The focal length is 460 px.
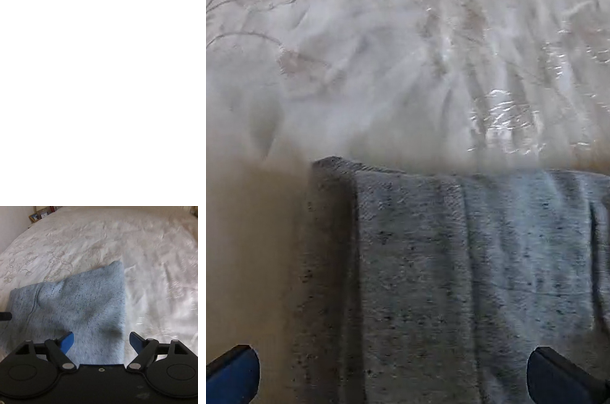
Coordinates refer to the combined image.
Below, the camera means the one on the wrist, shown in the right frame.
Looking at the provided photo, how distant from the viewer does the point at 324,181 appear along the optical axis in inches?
7.28

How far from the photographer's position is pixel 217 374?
4.16 inches

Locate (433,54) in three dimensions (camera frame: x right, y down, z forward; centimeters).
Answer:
(1.6, -9.1, 27.6)

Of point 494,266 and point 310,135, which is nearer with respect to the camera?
point 494,266

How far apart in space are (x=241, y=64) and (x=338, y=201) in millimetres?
114

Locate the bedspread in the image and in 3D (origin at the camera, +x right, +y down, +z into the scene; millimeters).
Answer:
[274, 20], at (-80, -112, 260)

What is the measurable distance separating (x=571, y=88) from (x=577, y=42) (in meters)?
0.064

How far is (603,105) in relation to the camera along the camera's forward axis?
291 millimetres

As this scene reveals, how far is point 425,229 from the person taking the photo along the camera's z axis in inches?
6.98

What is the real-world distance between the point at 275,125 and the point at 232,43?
0.068 metres

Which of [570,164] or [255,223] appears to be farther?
[570,164]

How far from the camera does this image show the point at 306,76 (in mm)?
242

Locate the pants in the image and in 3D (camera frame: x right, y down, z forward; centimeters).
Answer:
(521,280), at (4.5, 3.0, 17.8)

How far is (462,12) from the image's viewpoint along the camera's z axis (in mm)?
309

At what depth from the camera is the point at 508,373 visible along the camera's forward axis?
15.8 centimetres

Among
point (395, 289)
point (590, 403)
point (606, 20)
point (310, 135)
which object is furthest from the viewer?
point (606, 20)

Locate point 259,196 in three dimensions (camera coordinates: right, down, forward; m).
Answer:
(-0.066, -0.003, 0.200)

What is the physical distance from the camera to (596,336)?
0.181 m

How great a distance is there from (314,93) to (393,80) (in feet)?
0.150
